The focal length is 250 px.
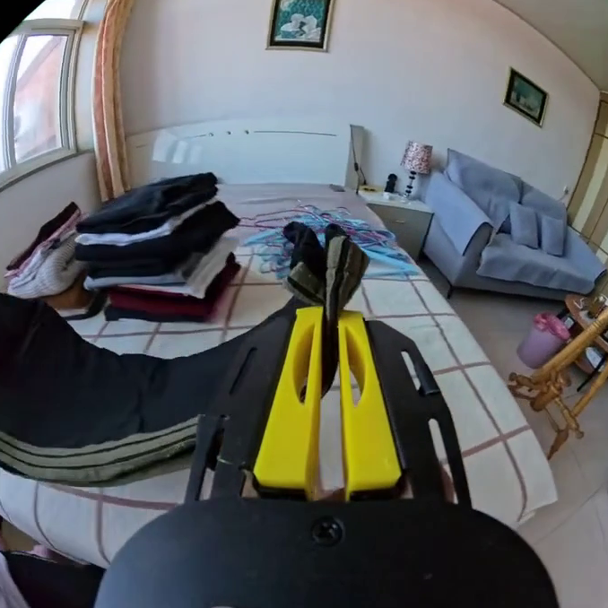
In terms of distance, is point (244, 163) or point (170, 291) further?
point (244, 163)

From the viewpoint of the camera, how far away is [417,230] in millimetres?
1904

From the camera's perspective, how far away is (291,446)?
62mm

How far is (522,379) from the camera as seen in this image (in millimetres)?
839

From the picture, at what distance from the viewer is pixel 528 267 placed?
144.2 centimetres

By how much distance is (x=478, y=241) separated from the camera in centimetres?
136.4

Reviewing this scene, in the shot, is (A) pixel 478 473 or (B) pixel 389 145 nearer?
(A) pixel 478 473

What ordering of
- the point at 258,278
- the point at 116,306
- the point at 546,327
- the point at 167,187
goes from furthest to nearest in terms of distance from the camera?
the point at 546,327
the point at 258,278
the point at 116,306
the point at 167,187

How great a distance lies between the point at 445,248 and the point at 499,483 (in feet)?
5.75

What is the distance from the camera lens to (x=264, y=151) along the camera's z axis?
1.83 metres

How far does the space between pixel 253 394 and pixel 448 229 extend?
1.95m

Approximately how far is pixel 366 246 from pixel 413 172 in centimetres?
153.5

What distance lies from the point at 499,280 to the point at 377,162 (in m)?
1.37

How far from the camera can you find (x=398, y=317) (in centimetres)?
61.2

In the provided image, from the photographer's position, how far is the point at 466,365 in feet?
1.58

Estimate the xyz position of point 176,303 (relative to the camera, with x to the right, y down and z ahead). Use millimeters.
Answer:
(-294, -9, 544)

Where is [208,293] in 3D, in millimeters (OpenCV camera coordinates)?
(-216, -28, 552)

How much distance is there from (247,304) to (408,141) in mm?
2049

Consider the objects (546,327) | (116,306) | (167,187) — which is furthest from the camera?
(546,327)

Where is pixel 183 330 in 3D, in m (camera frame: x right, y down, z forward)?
(-0.291, 0.055, 0.569)

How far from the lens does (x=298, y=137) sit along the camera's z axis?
1.78 meters

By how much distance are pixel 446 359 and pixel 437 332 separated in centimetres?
9.2

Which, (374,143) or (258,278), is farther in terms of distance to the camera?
(374,143)
